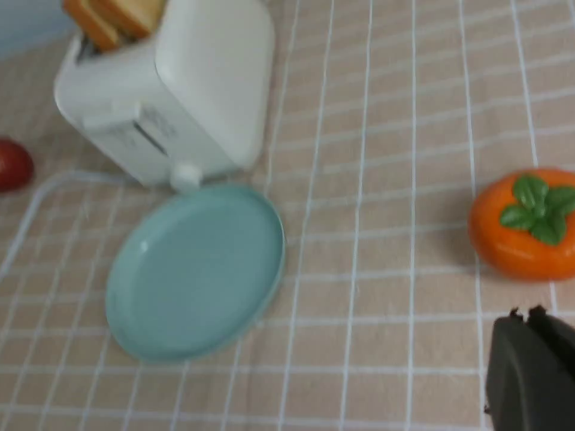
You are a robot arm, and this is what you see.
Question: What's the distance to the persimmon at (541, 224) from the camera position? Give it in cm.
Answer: 33.7

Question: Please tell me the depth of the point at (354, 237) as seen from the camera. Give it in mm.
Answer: 459

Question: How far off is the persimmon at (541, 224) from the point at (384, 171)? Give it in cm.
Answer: 16.8

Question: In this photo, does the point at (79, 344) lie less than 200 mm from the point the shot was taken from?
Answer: No.

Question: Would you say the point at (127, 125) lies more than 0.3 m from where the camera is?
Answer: Yes.

